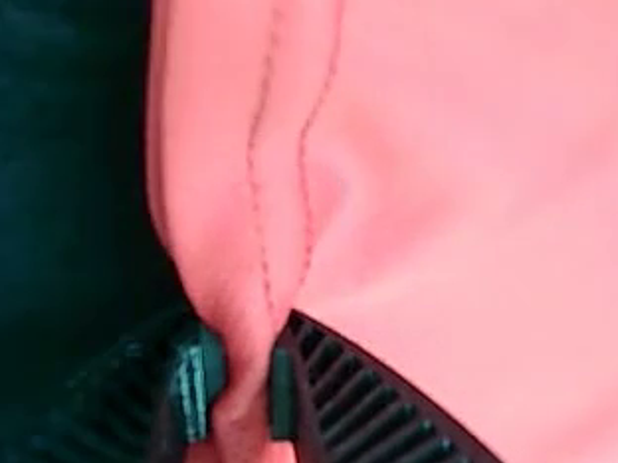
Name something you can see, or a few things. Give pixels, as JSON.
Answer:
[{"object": "red shirt", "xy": [500, 93]}]

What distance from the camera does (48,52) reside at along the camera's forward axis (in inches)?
4.87

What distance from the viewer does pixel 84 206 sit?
0.139 metres

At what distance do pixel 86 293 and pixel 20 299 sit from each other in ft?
0.035

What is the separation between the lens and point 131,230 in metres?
0.142

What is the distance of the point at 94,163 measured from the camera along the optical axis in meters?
0.134

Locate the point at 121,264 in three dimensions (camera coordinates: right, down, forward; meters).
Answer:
(-0.030, 0.005, 0.145)

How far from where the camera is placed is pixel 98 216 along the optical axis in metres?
0.140

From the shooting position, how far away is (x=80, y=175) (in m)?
0.135

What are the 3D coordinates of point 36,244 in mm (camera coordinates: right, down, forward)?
(-43, 2, 142)

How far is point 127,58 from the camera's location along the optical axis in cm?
12.5

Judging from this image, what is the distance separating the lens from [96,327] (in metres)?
0.152
